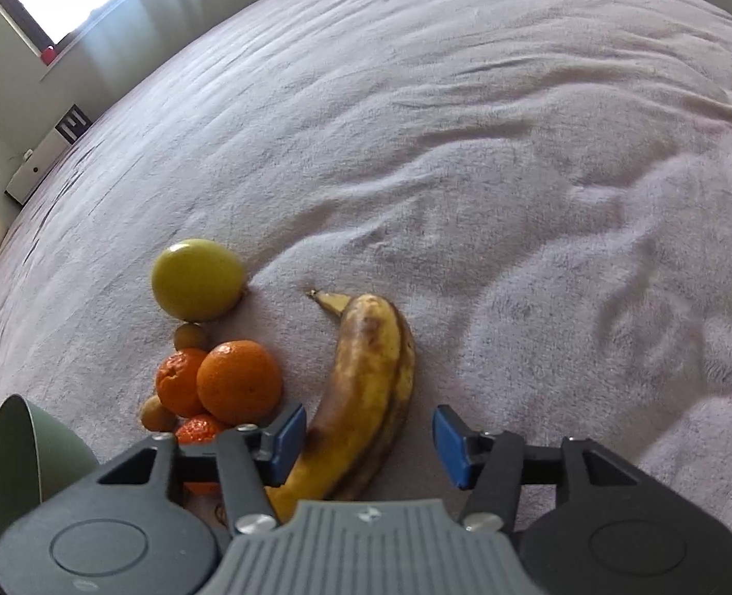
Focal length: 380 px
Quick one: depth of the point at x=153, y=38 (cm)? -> 146.7 centimeters
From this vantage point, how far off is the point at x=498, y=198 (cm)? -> 21.6 centimeters
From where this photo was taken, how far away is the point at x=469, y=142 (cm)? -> 24.9 centimeters
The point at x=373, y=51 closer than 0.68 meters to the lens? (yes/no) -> Yes
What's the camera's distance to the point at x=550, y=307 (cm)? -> 17.3 centimeters
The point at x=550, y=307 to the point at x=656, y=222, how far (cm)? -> 8.8 centimeters
